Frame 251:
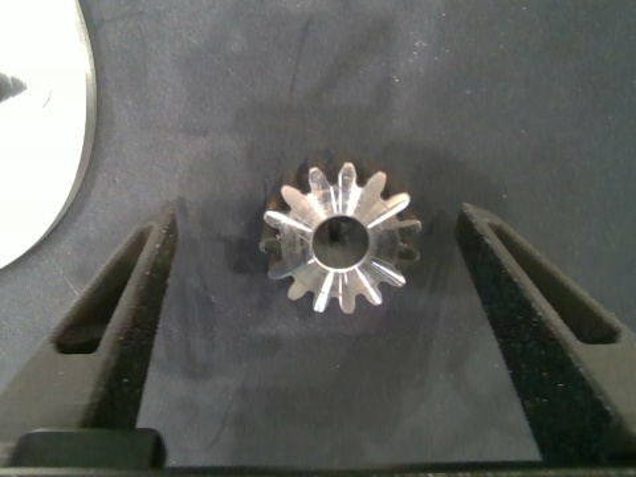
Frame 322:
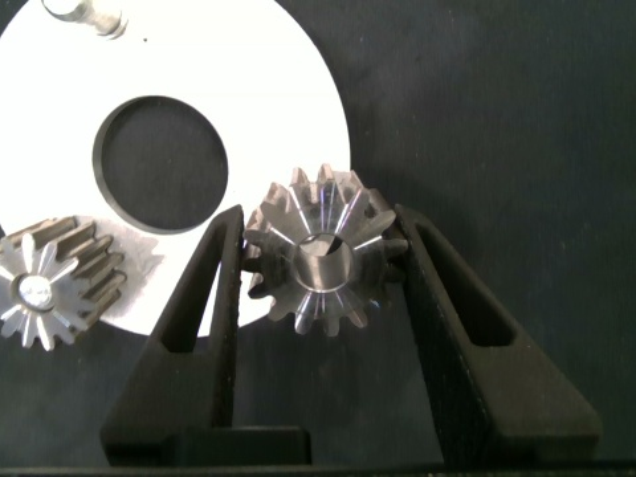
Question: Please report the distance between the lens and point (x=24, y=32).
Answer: 13 cm.

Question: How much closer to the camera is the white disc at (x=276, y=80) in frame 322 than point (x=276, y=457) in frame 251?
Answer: 3 cm.

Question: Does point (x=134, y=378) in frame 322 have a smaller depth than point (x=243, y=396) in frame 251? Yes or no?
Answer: Yes.

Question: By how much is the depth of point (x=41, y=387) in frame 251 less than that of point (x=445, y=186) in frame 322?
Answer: 10 cm.

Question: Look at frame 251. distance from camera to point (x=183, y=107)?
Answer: 12 cm.

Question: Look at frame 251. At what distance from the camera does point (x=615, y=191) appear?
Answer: 14 cm.

